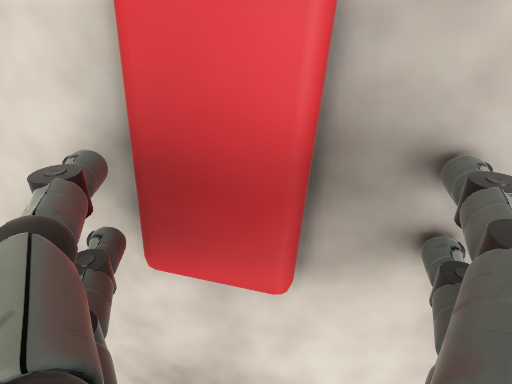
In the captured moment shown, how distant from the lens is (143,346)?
0.229 m

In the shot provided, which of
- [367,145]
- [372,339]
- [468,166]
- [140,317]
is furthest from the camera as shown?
[140,317]

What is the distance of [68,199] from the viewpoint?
9.4 cm

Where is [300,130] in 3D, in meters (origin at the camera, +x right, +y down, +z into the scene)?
(0.016, -0.023, 0.118)

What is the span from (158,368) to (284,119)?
0.703ft

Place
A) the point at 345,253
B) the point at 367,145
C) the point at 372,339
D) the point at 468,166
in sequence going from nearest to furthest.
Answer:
1. the point at 468,166
2. the point at 367,145
3. the point at 345,253
4. the point at 372,339

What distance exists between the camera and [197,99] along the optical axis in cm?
12.0

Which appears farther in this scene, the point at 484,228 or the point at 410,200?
the point at 410,200

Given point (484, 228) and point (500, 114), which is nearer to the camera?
point (484, 228)

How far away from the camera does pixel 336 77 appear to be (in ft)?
0.405

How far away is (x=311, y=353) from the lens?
194mm

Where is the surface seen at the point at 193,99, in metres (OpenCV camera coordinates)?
(-0.024, -0.035, 0.121)

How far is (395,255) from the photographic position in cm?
15.2

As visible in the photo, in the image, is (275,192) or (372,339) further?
(372,339)

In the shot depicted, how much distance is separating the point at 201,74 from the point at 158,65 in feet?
0.055

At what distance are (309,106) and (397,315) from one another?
0.122m

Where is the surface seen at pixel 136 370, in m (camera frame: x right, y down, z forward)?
(-0.091, 0.136, 0.245)

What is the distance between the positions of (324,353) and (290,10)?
7.15 inches

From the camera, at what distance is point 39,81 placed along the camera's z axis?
15.2 cm

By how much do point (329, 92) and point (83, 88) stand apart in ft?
0.367

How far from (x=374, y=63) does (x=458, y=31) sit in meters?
0.028

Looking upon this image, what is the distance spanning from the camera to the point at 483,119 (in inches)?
4.68

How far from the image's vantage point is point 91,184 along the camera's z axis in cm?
11.5
